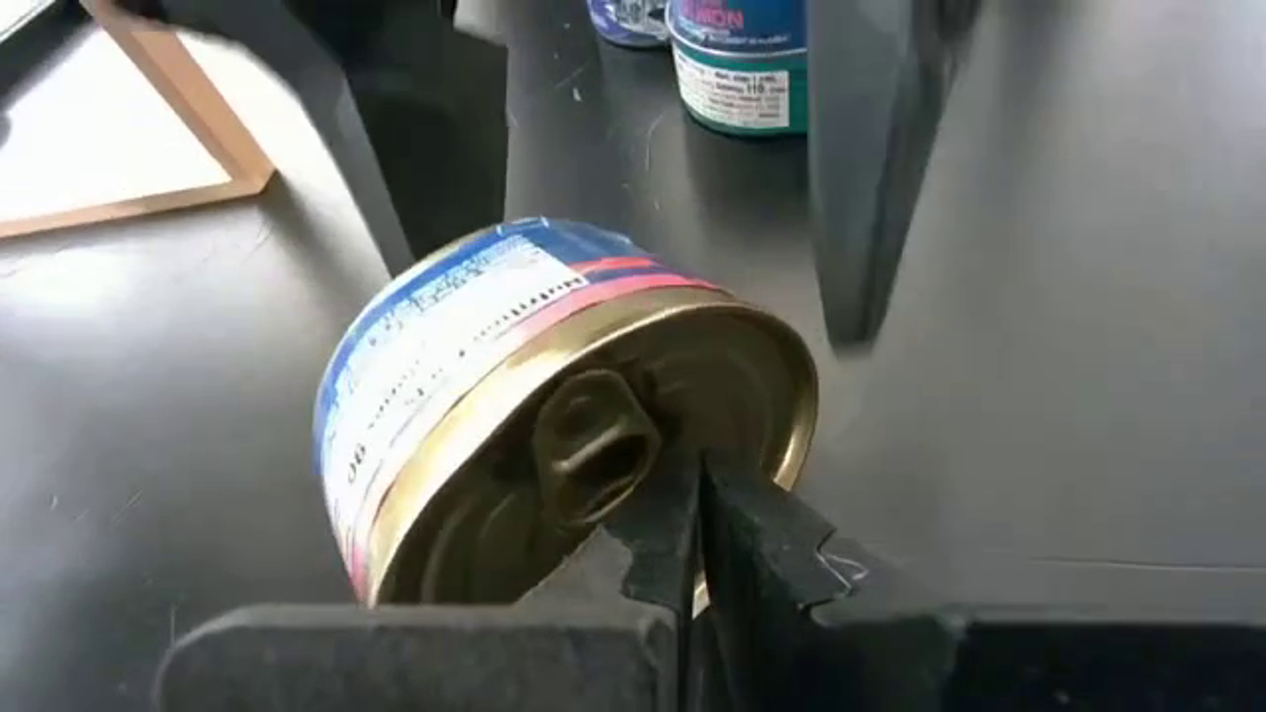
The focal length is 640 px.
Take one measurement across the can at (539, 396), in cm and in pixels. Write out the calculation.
Actual size ≈ 6.6 cm
Endpoints: (325, 485), (755, 308)
Size in pixels = √((755 − 325)² + (485 − 308)²) = 465 px
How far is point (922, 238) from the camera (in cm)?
19.0
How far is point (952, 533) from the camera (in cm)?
13.7
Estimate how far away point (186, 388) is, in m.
0.214
